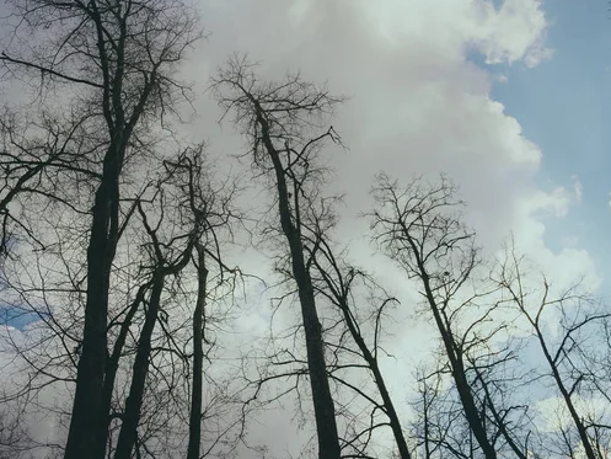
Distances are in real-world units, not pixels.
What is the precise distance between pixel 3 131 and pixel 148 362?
498 cm

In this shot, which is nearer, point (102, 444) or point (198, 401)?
point (102, 444)

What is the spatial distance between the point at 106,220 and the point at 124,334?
2320 millimetres

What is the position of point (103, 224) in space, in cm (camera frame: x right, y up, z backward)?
(-312, 8, -684)

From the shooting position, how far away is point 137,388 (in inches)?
317

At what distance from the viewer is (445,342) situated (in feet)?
39.0

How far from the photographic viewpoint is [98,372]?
5.74 m

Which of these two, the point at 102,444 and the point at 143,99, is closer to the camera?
the point at 102,444

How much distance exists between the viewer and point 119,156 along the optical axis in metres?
7.64

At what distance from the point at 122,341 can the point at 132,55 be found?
5.72m

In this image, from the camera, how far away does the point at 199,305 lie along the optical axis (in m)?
10.2

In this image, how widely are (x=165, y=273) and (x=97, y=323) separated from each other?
2.79m

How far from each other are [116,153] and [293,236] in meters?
3.49

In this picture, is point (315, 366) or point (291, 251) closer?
point (315, 366)

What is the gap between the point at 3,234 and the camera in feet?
27.2

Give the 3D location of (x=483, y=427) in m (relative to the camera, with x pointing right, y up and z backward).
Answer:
(4.38, -4.87, -10.85)

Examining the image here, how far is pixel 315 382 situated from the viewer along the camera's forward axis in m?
6.84

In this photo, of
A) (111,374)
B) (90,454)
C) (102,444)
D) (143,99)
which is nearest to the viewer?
(90,454)

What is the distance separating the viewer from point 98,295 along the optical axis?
243 inches

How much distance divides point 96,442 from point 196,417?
3.89 m

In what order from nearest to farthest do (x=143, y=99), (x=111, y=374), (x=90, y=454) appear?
1. (x=90, y=454)
2. (x=111, y=374)
3. (x=143, y=99)

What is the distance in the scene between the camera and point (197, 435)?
8920mm

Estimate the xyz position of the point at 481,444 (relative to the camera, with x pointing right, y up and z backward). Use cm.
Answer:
(411, -504, -1031)
